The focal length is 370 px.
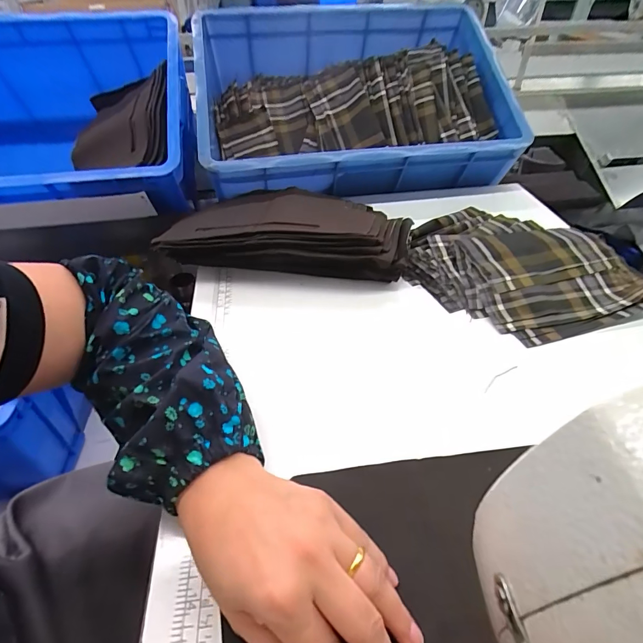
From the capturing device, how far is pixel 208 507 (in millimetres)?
221

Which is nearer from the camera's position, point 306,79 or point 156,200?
point 156,200

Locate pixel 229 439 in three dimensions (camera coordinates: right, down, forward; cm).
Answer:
(-6.2, 7.9, 24.9)

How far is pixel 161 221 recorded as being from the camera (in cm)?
59.6

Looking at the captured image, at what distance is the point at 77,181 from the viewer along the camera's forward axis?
1.723ft

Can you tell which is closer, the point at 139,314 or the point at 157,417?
the point at 157,417

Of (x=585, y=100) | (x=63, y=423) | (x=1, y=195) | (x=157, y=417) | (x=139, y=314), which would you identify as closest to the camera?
(x=157, y=417)

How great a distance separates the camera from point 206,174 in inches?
29.00

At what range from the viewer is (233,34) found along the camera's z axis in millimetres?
720

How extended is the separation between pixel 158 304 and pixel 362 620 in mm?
265

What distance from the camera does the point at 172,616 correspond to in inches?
9.02

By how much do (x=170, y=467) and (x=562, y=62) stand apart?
1265 millimetres

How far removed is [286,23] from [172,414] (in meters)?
0.733

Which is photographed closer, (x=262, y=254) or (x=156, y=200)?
(x=262, y=254)

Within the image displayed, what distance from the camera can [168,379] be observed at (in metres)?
0.277

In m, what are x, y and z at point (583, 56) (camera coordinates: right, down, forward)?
(0.686, -0.695, 0.973)

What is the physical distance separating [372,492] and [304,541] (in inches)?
4.19

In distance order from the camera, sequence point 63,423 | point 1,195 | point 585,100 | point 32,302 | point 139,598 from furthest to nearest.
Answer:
point 585,100, point 63,423, point 1,195, point 139,598, point 32,302

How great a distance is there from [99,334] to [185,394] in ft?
0.333

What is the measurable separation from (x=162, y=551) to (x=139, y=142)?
0.553 metres

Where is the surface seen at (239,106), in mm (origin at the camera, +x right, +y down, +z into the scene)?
(-141, -371, 640)

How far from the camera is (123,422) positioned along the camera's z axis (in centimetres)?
27.5

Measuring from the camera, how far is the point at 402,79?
2.080 feet
